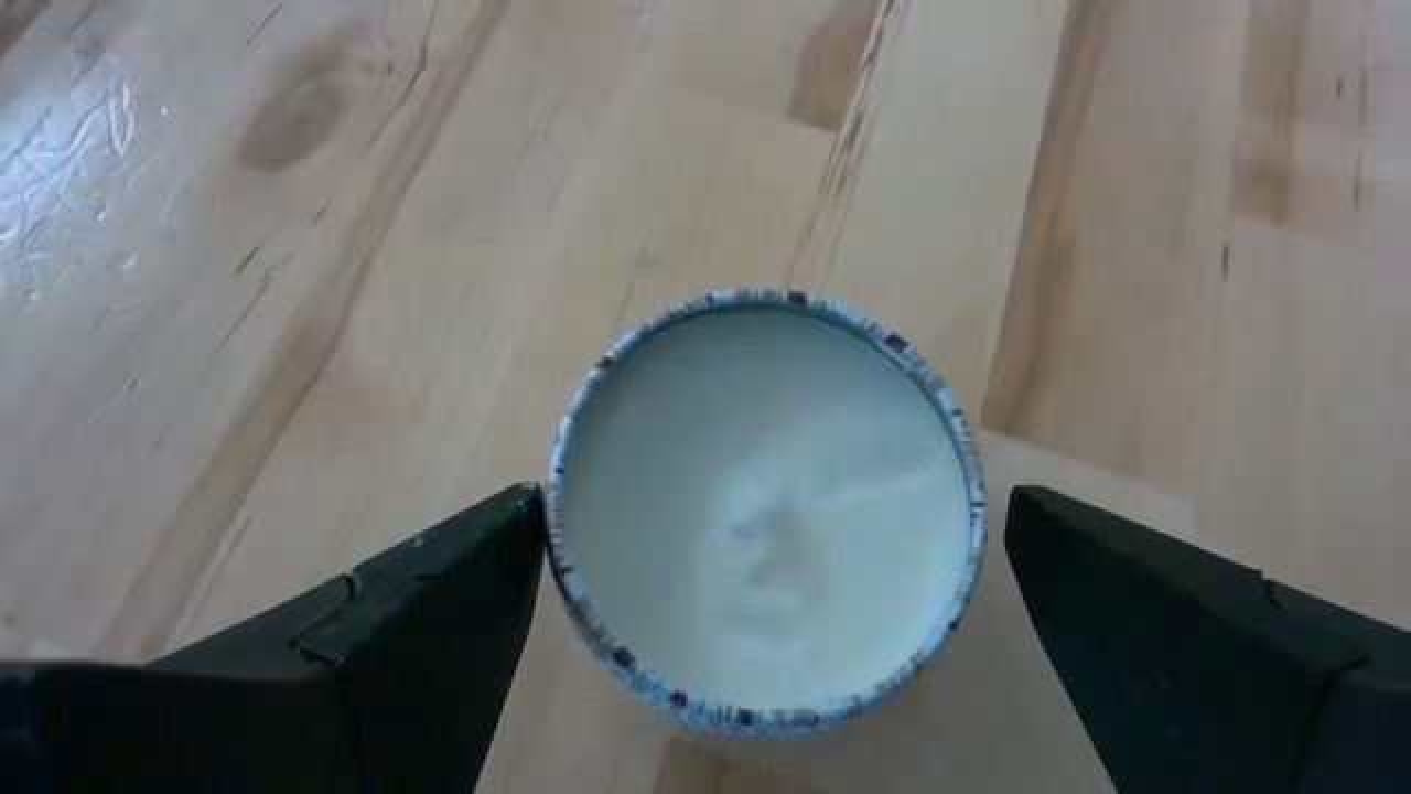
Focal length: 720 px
Can I get the width of the round patterned cup @ (759, 508), in centimetres?
Answer: 6.1 centimeters
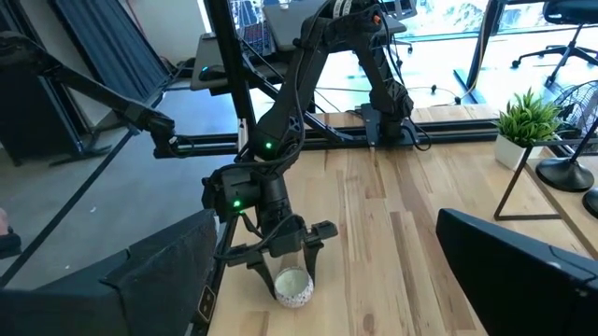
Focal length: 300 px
Can I get the width of the cup @ (291, 286), in centimetres?
Answer: 6.2 centimeters
